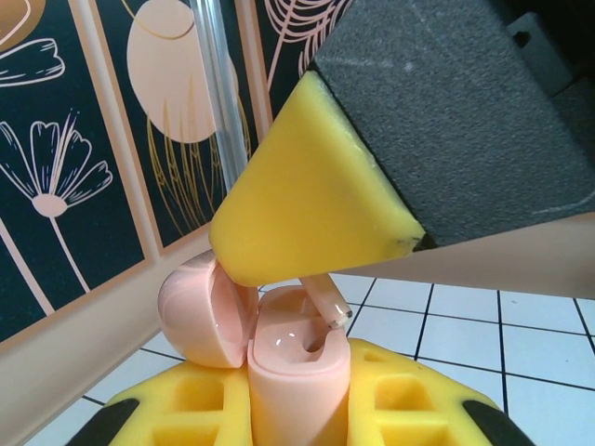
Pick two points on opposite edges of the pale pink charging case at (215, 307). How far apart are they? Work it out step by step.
Actual size ~ 1.7 cm
Edges: (178, 351), (236, 284)
Size in pixels = sqrt((236 - 178)**2 + (351 - 284)**2) = 89 px
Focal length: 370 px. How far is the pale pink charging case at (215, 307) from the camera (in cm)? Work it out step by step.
Depth = focal length * actual size / size in pixels = 370 * 1.7 / 89 = 7.1 cm
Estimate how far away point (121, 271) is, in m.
0.575
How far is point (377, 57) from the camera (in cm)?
5.6
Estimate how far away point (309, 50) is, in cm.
66.1
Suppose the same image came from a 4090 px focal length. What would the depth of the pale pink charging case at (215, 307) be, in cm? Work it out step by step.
Depth = focal length * actual size / size in pixels = 4090 * 1.7 / 89 = 78.1 cm
